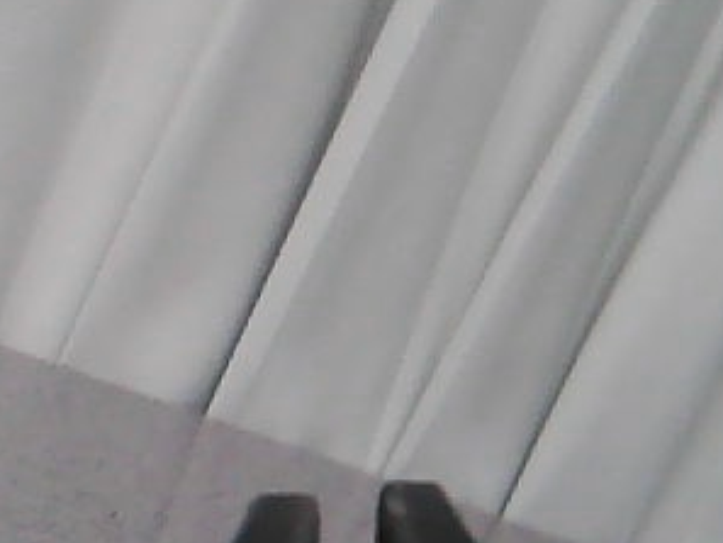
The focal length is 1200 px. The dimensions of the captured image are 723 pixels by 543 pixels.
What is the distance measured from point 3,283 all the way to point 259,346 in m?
0.174

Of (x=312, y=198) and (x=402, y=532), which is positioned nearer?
(x=402, y=532)

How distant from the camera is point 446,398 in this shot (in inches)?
33.27

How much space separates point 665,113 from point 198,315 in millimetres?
348

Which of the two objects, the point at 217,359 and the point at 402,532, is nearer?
the point at 402,532

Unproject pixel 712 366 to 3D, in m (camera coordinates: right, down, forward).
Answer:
(0.247, 0.067, 0.861)

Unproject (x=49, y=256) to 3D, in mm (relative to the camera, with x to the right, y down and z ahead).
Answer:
(-207, -10, 798)

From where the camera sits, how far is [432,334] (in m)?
0.846

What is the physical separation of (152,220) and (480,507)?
0.314 m

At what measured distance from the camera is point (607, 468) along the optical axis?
87.3cm

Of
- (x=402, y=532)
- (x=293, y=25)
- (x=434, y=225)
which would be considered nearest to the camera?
(x=402, y=532)

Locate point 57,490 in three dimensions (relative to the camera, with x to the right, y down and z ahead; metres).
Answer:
(-0.158, 0.114, 0.626)

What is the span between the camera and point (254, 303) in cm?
81.6

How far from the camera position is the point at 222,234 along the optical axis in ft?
2.635

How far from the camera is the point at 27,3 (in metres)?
0.752

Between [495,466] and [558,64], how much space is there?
288 millimetres

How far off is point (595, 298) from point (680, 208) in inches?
3.36

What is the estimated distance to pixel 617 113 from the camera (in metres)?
0.810

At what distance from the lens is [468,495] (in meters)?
0.870

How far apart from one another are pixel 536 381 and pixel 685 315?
0.113 meters

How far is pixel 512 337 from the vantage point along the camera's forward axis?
2.769 ft

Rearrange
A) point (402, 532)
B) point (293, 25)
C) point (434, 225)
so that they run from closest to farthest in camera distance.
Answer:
1. point (402, 532)
2. point (293, 25)
3. point (434, 225)
